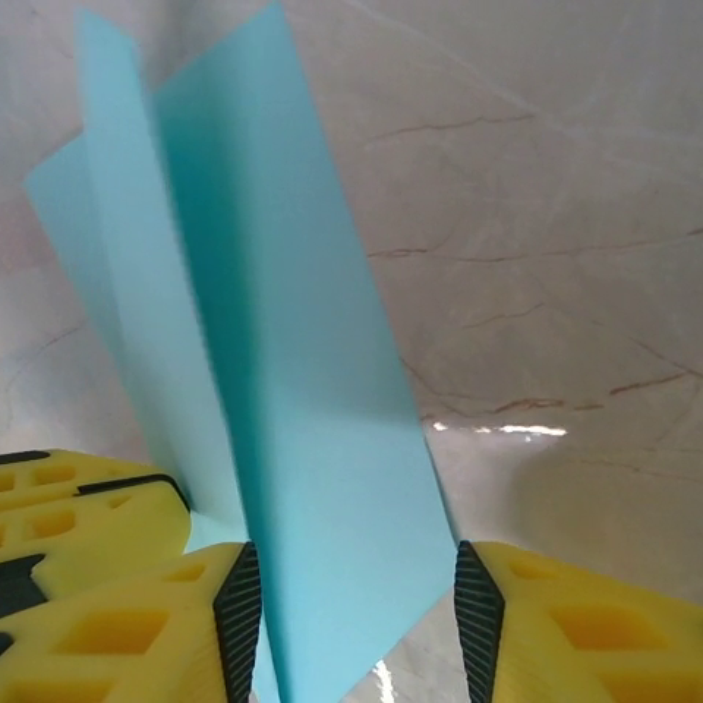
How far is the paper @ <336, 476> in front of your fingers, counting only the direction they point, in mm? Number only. 28
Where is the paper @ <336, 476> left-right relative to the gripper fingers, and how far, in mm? 4 left
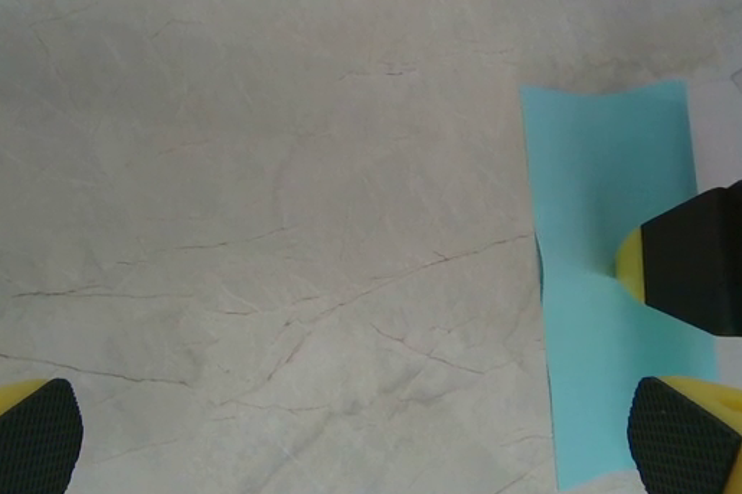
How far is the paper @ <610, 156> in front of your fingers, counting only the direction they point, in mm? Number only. 218
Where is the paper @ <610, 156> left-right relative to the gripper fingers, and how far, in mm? 143 right
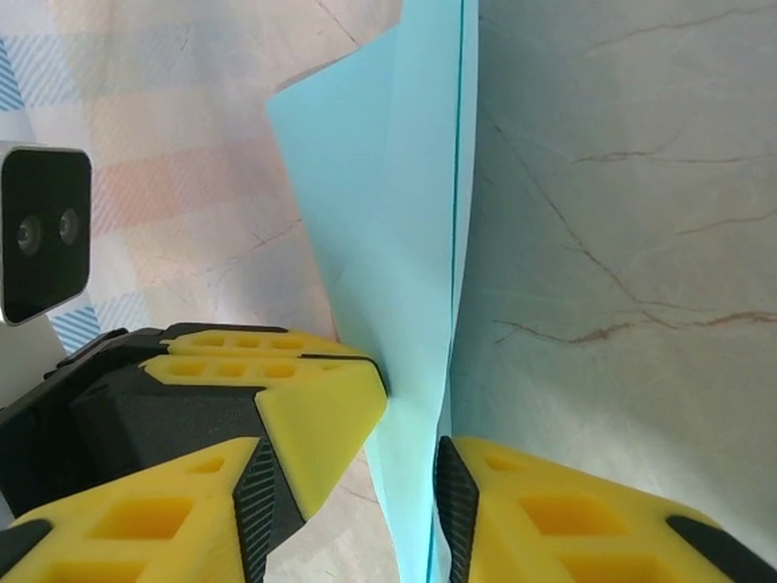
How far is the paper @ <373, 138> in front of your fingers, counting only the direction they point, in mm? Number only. 56
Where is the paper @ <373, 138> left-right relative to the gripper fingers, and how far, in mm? 5 right
